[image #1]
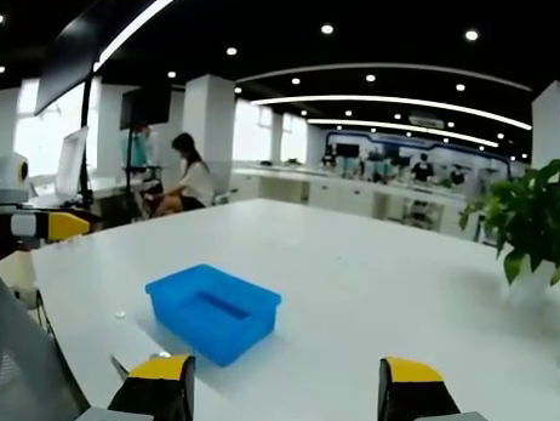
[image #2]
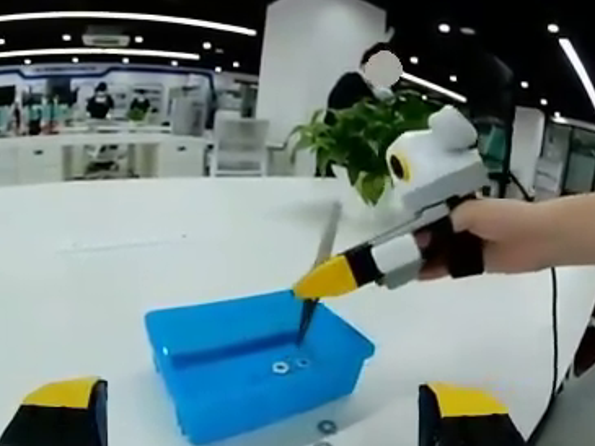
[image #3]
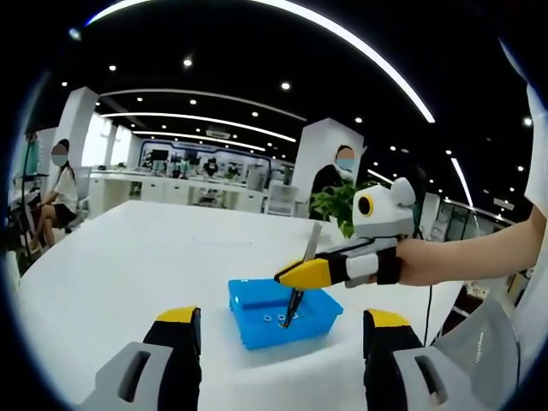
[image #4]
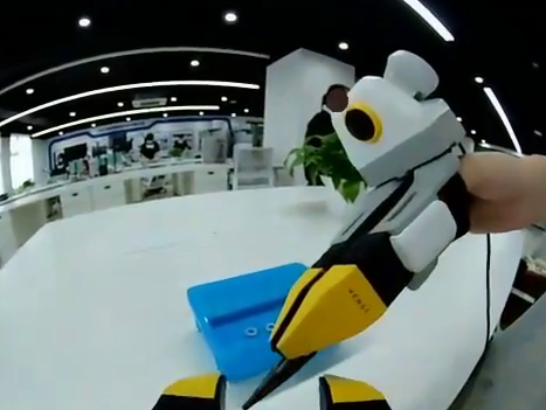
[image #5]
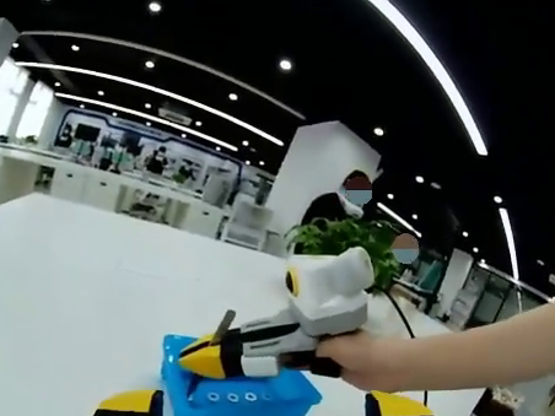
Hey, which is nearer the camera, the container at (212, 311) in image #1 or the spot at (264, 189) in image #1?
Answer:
The container at (212, 311) in image #1.
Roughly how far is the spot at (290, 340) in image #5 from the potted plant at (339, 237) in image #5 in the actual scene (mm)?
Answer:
About 611 mm.
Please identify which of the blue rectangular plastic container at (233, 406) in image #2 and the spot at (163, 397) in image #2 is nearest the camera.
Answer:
The blue rectangular plastic container at (233, 406) in image #2.
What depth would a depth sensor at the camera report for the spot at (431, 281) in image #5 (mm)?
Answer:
About 1665 mm.
